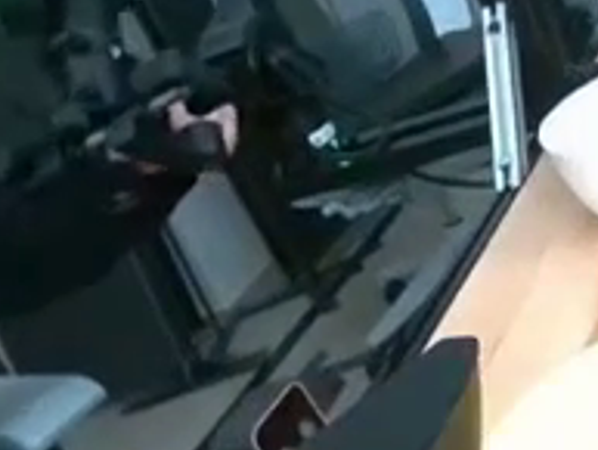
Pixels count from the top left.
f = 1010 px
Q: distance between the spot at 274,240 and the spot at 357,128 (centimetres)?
218 centimeters.
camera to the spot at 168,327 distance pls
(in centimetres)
303 centimeters.
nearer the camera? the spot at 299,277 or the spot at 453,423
The spot at 453,423.
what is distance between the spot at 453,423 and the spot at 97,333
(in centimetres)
307 centimeters.
